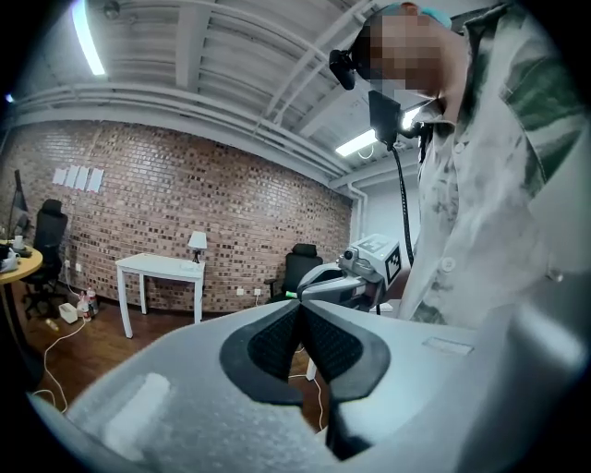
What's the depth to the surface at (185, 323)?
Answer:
I'd say 122.1 centimeters.
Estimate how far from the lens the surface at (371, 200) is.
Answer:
Around 252.2 centimeters.
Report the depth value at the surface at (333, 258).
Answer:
That's 274.2 centimeters.
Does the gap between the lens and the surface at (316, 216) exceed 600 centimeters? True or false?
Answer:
False
